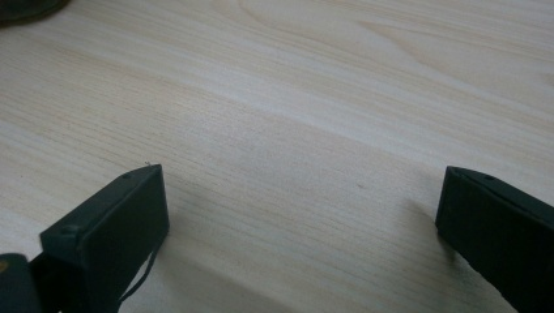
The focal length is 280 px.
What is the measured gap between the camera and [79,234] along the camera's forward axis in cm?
5.1

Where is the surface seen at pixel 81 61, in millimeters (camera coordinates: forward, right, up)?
(135, -93, 46)

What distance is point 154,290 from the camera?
0.089 meters

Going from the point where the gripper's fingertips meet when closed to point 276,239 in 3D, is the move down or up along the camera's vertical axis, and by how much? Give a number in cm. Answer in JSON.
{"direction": "down", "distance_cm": 2.0}

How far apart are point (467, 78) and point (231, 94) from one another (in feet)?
0.359

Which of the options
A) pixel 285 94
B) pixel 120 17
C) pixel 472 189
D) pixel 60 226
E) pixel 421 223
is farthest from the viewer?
pixel 120 17

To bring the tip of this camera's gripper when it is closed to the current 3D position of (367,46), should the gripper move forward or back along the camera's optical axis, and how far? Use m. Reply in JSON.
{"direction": "forward", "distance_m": 0.029}

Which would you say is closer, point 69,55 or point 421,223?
point 421,223

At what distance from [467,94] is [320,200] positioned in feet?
0.283

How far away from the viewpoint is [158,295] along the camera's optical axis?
0.089m

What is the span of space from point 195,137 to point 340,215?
0.211 feet

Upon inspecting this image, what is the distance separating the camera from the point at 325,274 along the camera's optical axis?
92 mm

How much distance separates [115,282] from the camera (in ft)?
0.200

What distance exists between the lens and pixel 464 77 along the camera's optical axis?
0.433ft

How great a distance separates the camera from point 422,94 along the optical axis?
0.127 metres

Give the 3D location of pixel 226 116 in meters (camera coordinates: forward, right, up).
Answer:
(0.120, -0.021, 0.017)

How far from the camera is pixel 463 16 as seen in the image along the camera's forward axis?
0.152 meters

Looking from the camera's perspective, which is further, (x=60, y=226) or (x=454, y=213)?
(x=454, y=213)

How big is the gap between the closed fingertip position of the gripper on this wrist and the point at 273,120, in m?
0.027

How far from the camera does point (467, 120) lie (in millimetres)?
121

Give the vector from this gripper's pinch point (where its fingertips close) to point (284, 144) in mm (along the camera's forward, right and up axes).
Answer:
(2, -6, 14)

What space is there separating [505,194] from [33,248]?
141 millimetres

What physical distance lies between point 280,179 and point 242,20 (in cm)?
9.3

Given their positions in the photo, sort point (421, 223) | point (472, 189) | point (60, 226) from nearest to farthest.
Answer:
point (60, 226)
point (472, 189)
point (421, 223)

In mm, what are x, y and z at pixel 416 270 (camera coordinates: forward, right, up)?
(93, 46, -37)

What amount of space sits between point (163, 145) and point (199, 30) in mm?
68

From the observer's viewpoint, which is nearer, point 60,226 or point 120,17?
point 60,226
